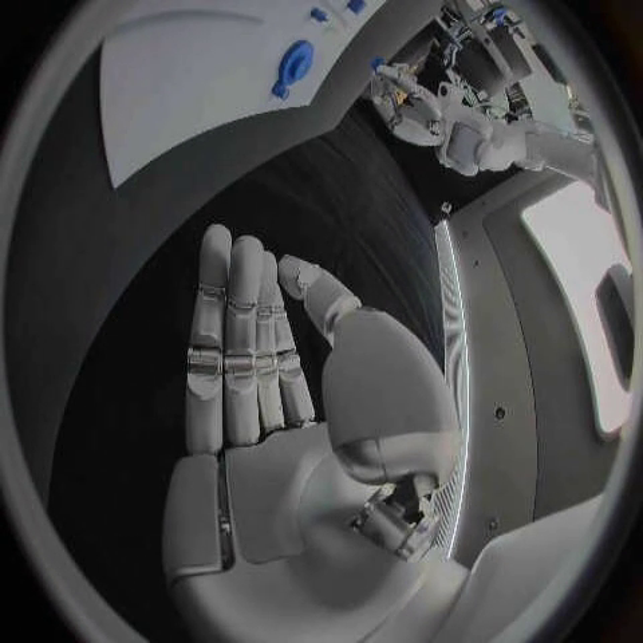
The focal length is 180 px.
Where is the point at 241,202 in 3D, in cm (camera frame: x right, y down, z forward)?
(-29.3, -36.7, 61.3)

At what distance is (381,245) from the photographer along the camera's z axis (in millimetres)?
1164

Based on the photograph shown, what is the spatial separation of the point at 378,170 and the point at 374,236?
82.5cm

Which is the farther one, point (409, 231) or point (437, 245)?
point (437, 245)

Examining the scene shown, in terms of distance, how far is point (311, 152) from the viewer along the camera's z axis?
3.044ft

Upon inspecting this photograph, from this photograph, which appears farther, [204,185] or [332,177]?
[332,177]

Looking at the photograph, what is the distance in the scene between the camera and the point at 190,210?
0.227m

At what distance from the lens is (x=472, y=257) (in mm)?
1870

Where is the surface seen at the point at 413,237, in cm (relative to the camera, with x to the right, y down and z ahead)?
(99.1, -68.3, 163.6)

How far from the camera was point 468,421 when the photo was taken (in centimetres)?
134.1

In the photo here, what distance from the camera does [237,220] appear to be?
1.951 ft

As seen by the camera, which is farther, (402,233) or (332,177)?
(402,233)

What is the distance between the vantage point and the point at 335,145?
3.656ft

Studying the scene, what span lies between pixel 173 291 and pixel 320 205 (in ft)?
2.482

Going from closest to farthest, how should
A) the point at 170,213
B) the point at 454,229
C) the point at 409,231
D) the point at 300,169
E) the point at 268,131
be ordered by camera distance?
the point at 170,213, the point at 268,131, the point at 300,169, the point at 409,231, the point at 454,229

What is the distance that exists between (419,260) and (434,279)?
1.398 ft

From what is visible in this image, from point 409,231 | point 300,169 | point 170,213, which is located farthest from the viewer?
point 409,231

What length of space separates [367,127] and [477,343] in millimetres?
2396

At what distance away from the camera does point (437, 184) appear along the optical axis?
2.093 m

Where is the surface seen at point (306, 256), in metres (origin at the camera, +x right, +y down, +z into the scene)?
(-0.046, -0.219, 0.752)

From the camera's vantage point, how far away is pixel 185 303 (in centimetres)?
38.8

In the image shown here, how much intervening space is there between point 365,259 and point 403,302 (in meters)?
0.445

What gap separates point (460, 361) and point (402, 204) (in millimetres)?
1541
